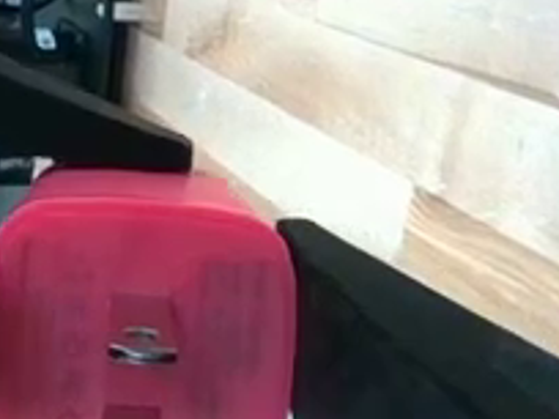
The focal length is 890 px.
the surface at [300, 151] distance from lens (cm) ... 40.9
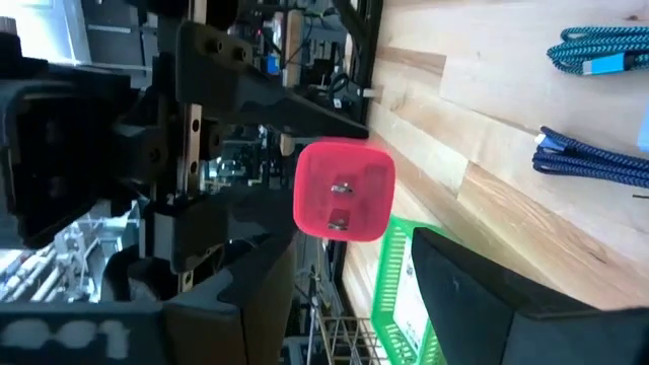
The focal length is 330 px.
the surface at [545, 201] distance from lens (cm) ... 23.4
